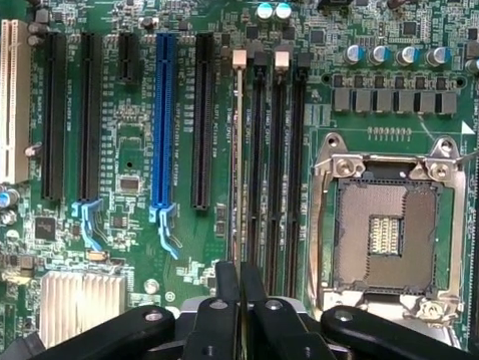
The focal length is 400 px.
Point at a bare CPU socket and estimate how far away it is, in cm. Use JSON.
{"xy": [385, 233], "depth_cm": 20.2}
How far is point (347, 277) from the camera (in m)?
0.203
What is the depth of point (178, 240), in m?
0.213
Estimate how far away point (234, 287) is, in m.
0.124
